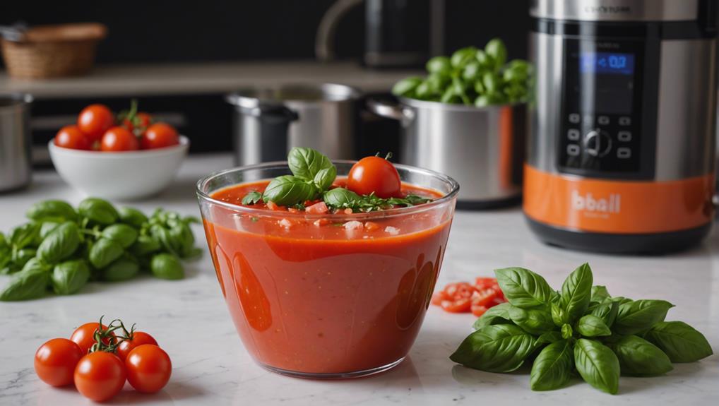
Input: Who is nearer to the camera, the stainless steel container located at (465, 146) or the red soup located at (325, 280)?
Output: the red soup
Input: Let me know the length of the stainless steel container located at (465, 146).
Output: 147 millimeters
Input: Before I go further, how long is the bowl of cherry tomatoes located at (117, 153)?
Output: 121 millimeters
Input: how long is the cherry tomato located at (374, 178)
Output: 34 millimeters
